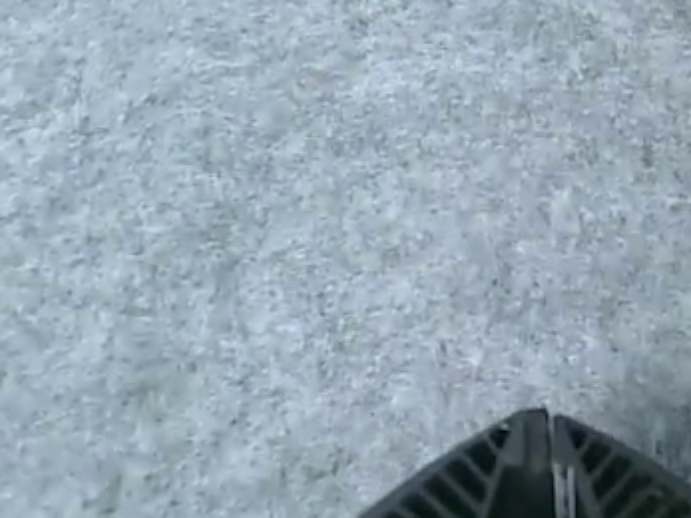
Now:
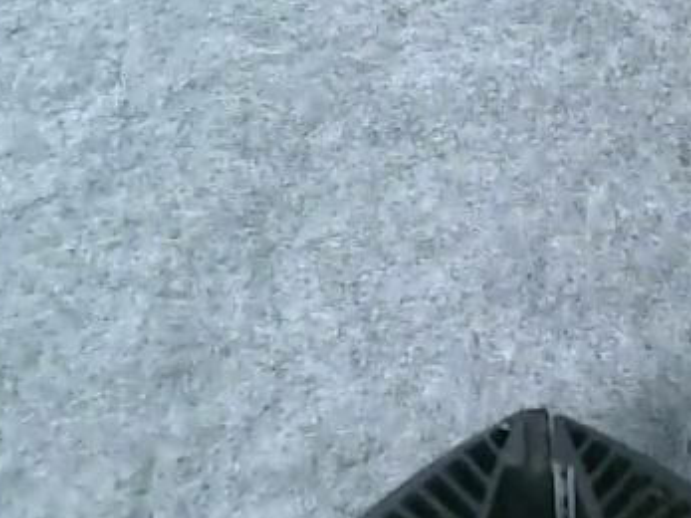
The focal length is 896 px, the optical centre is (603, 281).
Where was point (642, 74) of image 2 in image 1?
[604, 77]
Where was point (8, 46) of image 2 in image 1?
out of view
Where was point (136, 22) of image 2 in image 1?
[95, 38]
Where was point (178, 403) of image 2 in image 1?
[144, 420]
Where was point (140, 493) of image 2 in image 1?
[107, 511]
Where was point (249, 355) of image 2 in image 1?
[216, 370]
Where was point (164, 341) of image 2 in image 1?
[129, 358]
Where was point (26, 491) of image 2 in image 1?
out of view
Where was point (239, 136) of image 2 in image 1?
[202, 150]
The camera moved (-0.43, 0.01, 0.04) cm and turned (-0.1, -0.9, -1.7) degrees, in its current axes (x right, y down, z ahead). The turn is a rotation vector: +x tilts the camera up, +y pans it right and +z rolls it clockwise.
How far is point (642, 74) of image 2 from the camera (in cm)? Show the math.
Match in image 1: (604, 77)
Lens distortion: small
Corrected for the turn = (604, 77) rotated by (0.1, 0.9, 1.7) degrees = (624, 76)
Parallax in x = 624 - 642 = -18 px
Pixels from centre = 624 - 603 = 21 px
Depth = (focal length * move right - pixels from centre * move ahead) / parallax = (896 * (-0.43) - 21 * 0.04) / (-18) = (-385.28 - 0.84) / (-18) = -386.12 / (-18) = 21.5 cm
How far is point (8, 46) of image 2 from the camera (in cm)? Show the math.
Match in image 1: out of view, so can't triangulate
Depth ≈ 23.8 cm
